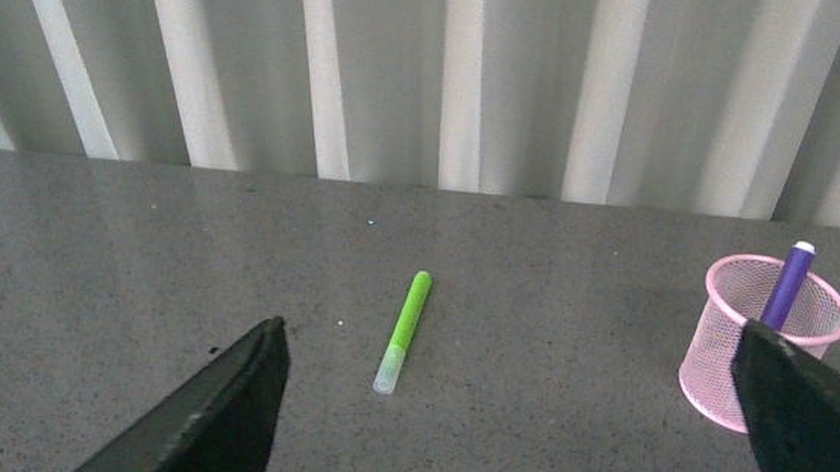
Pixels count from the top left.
### Would the green marker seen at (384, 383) remain out ahead of the end effector after it moves 50 centimeters forward? Write 1 for yes and 0 for no.
0

### The gripper should point straight at the green marker. How far must it move in each in-plane direction? Use centimetres. Number only. Use signs: + is right and up.
(-5.6, -25.6)

